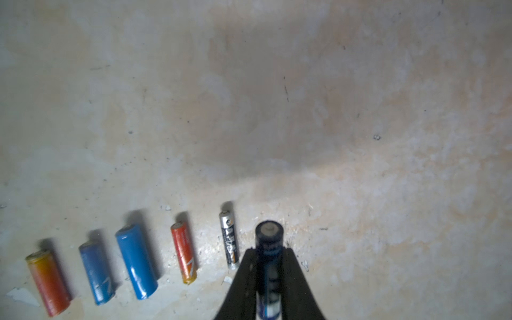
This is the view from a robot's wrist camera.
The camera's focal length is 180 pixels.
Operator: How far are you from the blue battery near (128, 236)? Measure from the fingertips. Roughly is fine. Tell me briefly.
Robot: approx 9cm
